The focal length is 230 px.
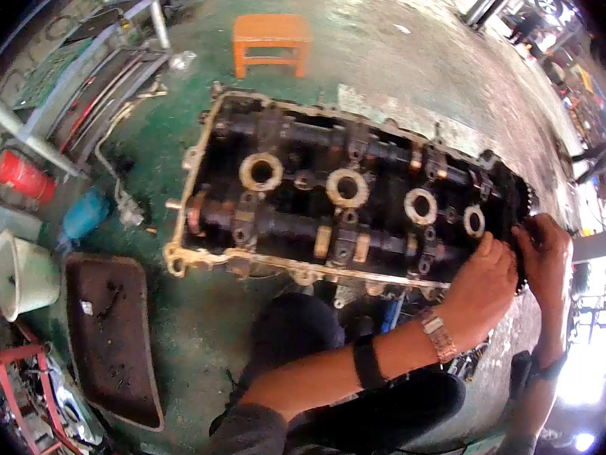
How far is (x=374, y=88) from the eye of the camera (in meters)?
0.916

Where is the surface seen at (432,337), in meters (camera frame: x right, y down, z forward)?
(0.122, 0.102, 0.176)

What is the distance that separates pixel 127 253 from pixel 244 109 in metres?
0.692

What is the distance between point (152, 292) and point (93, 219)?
0.351 meters

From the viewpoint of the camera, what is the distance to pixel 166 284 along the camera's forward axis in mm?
645

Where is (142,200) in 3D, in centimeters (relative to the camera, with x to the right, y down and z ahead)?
(-56.3, -9.7, 67.3)

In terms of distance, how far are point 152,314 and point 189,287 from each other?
0.640ft

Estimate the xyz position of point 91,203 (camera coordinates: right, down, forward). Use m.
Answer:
(-0.783, -0.095, 0.593)

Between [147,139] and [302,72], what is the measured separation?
75.9 cm

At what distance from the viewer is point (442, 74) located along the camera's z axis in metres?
1.044

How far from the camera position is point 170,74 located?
731 mm

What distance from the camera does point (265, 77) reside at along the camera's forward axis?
827mm

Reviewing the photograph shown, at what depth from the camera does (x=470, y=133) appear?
94.6 cm

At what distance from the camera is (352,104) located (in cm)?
87.1

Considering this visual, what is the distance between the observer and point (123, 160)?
656mm

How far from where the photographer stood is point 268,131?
0.697 ft
